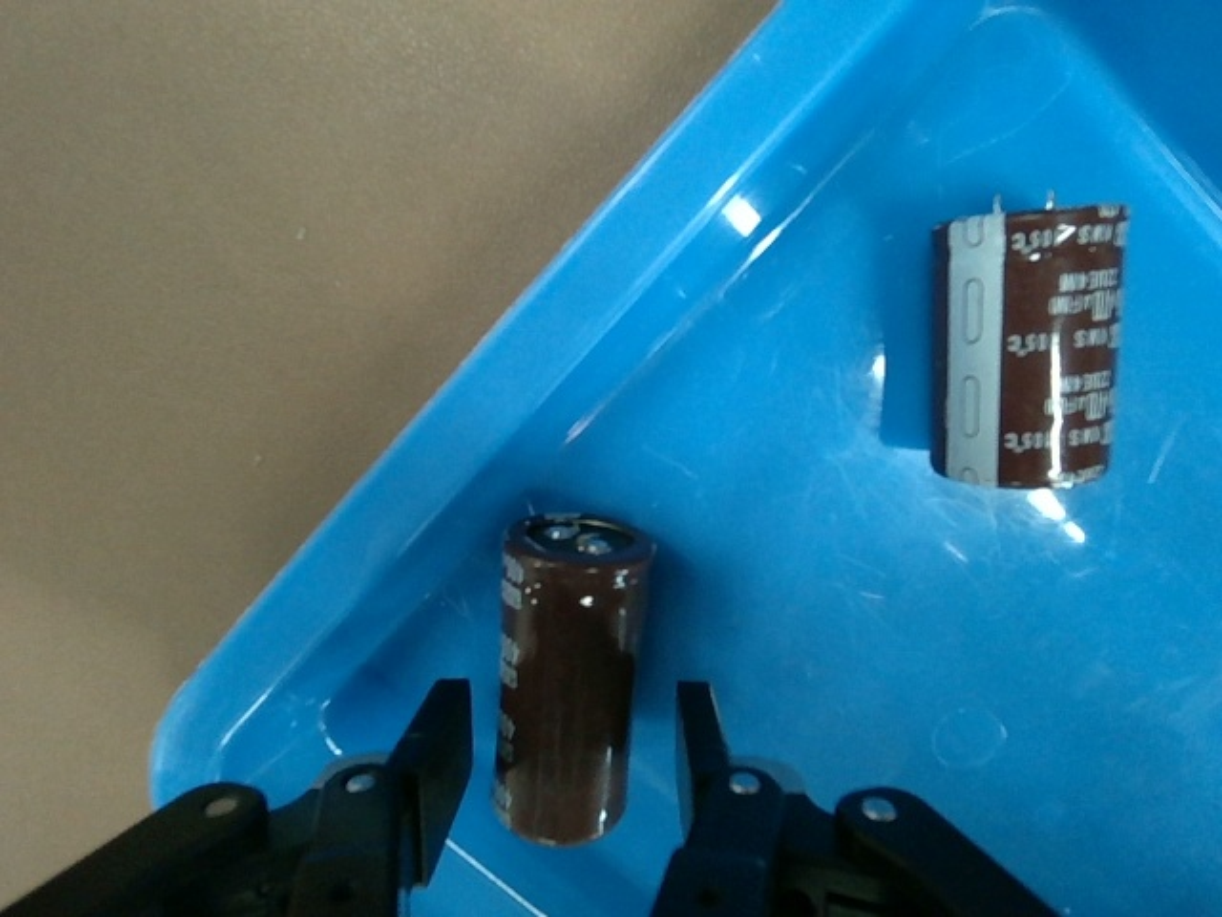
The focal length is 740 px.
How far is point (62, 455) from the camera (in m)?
0.166
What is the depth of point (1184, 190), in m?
0.138
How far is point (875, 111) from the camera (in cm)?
13.6
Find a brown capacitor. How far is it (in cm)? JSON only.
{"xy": [568, 702], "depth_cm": 13.7}
